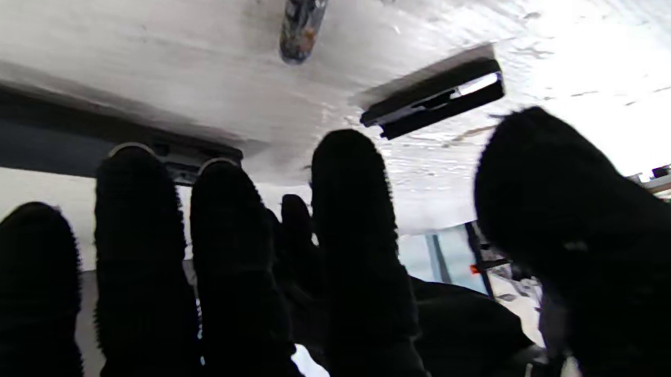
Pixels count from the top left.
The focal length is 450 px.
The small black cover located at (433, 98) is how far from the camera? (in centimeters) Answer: 20.3 cm
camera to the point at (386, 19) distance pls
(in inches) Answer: 5.4 in
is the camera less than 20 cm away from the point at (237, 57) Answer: yep
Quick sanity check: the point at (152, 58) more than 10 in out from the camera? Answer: nope
